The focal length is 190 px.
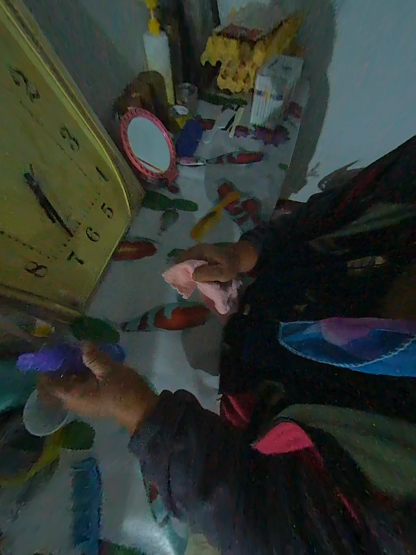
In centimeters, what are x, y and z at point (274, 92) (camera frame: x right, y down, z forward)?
(22.1, -61.3, 62.9)

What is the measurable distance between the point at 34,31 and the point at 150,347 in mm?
572

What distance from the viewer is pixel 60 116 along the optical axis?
0.366 metres

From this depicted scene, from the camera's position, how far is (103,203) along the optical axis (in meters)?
0.487

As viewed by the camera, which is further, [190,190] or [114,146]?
[190,190]

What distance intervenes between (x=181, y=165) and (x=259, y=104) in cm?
36.9

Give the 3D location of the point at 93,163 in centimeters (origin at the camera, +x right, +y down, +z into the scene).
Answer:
(-26.5, -26.4, 43.9)

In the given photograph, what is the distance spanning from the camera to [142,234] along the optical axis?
0.534 meters

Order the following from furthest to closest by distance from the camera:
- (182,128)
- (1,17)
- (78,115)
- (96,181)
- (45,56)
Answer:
1. (182,128)
2. (96,181)
3. (78,115)
4. (45,56)
5. (1,17)

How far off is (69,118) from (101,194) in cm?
14.5

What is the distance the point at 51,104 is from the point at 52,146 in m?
0.067

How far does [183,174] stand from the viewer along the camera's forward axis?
61.7 cm

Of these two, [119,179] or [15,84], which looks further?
[119,179]

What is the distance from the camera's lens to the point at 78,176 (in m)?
0.428

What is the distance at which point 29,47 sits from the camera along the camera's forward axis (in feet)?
0.992

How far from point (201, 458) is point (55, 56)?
0.661m

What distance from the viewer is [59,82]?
1.124 feet

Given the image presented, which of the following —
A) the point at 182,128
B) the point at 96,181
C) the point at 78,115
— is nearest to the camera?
the point at 78,115

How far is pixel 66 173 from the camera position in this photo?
1.362ft

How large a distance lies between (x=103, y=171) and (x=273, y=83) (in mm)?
614

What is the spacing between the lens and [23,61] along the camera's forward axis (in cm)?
30.4

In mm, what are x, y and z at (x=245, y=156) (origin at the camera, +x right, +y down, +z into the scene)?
(132, -426, 668)
